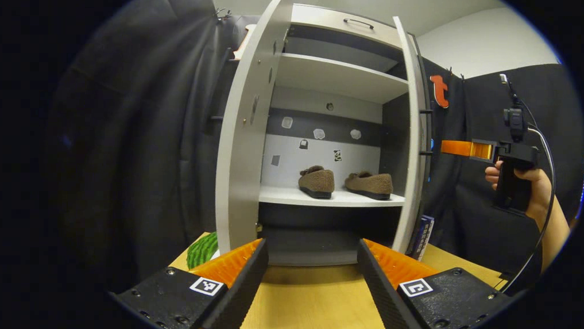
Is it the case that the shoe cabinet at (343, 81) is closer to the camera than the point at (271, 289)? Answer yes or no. No.
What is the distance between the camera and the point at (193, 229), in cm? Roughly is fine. The point at (193, 229) sits about 73 cm away.
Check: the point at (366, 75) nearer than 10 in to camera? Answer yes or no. No.
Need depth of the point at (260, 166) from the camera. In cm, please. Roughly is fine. The point at (260, 166) sits about 41 cm away.
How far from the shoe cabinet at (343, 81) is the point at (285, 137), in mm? Around 318 mm, point to point.
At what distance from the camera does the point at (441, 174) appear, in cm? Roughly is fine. 77 cm from the camera.
